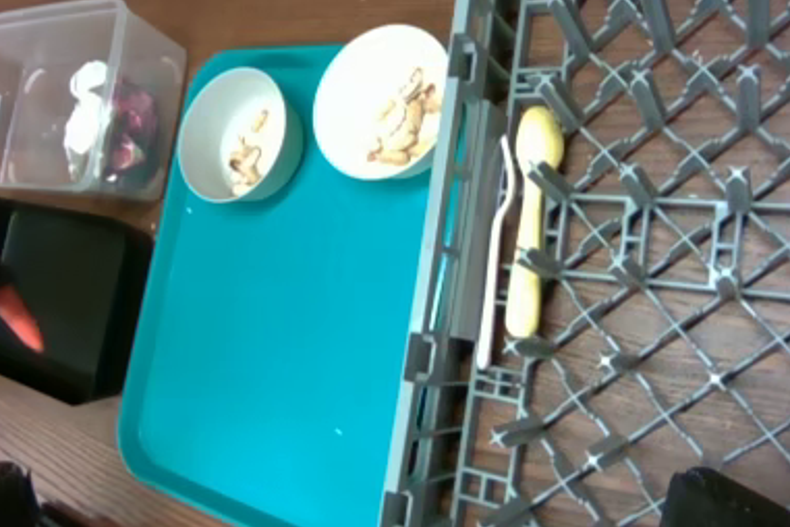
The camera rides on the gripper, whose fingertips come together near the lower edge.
<question>How much do the fingers need to go left or right to get in line with the pale yellow utensil at pixel (542, 142) (cm)?</question>
<answer>12.5 cm right.</answer>
<question>How far to go forward till I'm level with the pale yellow utensil at pixel (542, 142) (cm)?</question>
<answer>36.5 cm.</answer>
